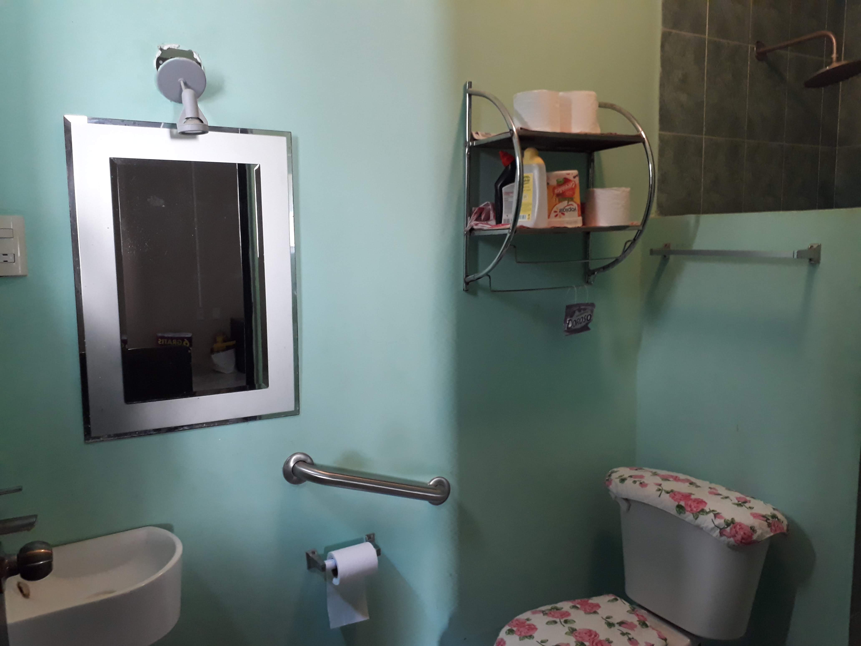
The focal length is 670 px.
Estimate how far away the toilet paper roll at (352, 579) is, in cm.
165.2
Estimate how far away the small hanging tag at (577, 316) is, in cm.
191.5
